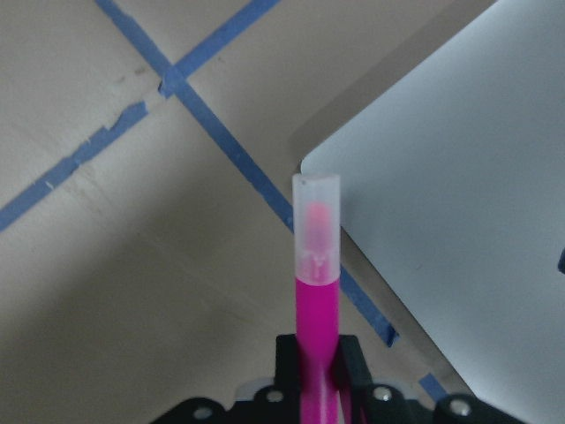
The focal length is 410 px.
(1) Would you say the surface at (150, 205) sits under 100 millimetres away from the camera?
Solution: Nope
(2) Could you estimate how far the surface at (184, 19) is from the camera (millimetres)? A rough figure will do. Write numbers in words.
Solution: Two hundred twenty-five millimetres
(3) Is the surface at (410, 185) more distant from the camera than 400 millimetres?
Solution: Nope
